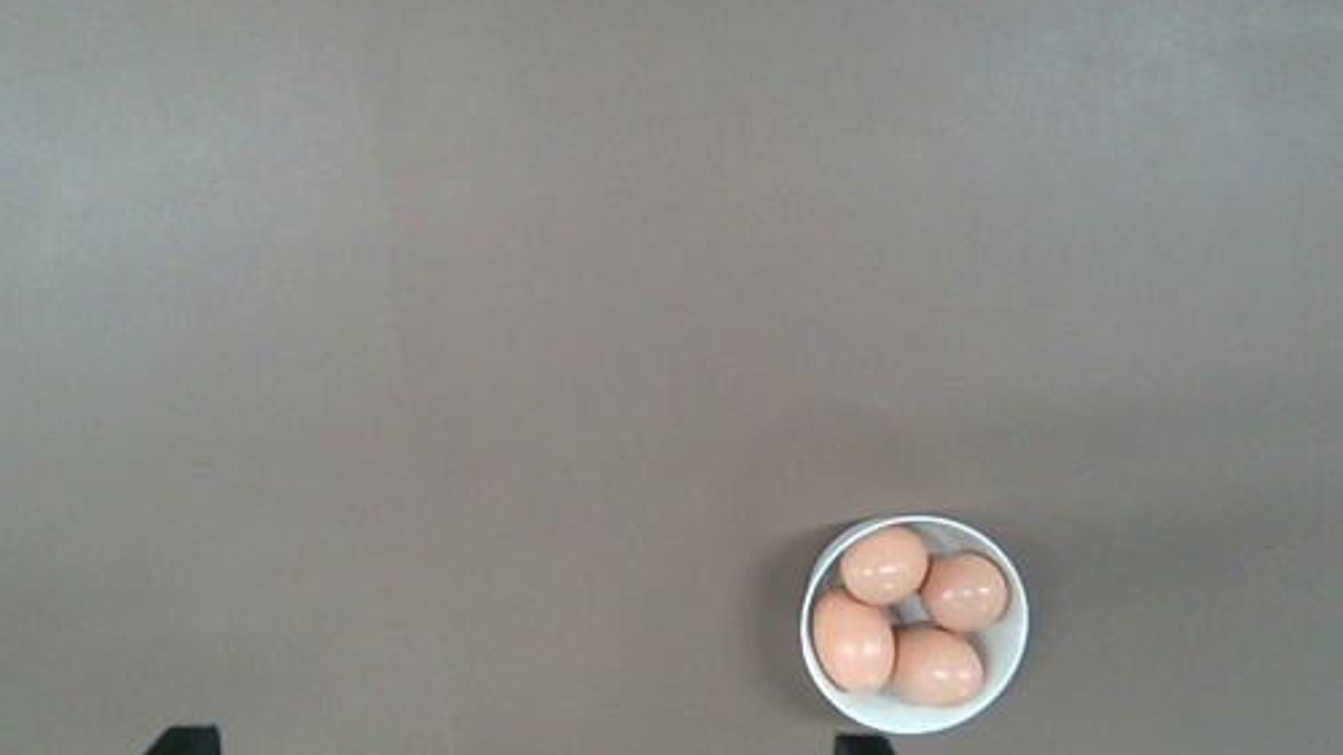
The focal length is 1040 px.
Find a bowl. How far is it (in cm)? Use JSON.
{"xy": [882, 710], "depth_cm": 54.6}
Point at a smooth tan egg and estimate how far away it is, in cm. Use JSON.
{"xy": [852, 640], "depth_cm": 54.0}
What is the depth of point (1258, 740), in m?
0.591
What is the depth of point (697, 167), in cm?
55.5
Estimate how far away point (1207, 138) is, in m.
0.549
